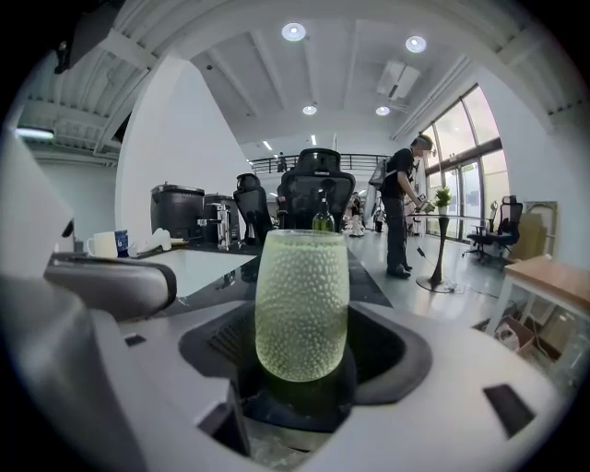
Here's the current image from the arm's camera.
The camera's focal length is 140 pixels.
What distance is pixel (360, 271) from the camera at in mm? It's roughly 300 mm from the lens.
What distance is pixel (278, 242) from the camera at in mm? It's roughly 93 mm from the lens.
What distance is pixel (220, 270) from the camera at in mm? It's roughly 299 mm from the lens.
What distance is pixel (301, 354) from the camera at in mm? It's roughly 84 mm from the lens.
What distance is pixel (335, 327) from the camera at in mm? It's roughly 90 mm from the lens.
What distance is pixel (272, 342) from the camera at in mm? It's roughly 89 mm from the lens.
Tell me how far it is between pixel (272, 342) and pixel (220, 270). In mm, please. It's about 264 mm.
